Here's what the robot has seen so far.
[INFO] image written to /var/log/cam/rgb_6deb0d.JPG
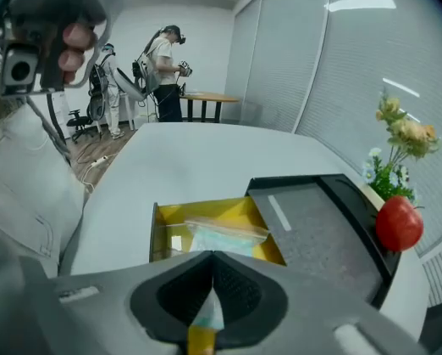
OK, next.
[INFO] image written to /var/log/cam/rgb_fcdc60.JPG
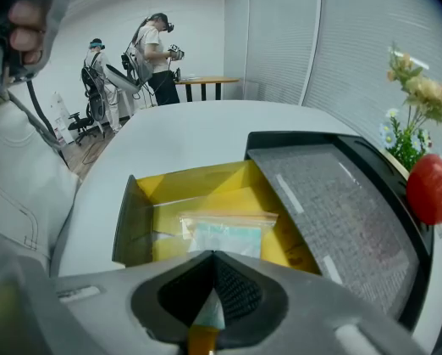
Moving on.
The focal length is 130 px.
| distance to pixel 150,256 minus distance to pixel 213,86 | -239 cm. |
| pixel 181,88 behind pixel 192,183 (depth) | 216 cm. |
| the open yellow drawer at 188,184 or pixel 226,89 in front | The open yellow drawer at 188,184. |
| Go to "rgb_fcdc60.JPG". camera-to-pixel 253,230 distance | 13 cm. |
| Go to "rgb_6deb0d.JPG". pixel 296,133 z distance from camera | 94 cm. |
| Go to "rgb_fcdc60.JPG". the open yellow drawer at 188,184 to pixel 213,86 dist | 308 cm. |
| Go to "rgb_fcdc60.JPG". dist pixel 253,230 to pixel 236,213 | 3 cm. |
